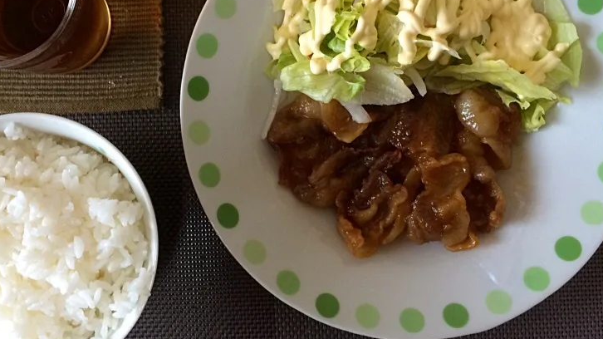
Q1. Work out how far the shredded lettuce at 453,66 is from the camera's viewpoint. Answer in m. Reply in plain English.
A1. The shredded lettuce at 453,66 sits 0.398 m from the camera.

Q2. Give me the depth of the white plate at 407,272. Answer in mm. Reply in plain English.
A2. The depth of the white plate at 407,272 is 397 mm.

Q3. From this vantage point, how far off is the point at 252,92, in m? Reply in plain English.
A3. In camera coordinates, the point at 252,92 has a depth of 0.401 m.

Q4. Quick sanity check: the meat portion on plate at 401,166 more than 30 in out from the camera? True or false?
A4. False

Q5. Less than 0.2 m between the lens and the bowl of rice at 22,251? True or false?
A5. False

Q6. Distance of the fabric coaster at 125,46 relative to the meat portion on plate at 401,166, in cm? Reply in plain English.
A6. The 3D distance between the meat portion on plate at 401,166 and the fabric coaster at 125,46 comes to 15.7 cm.

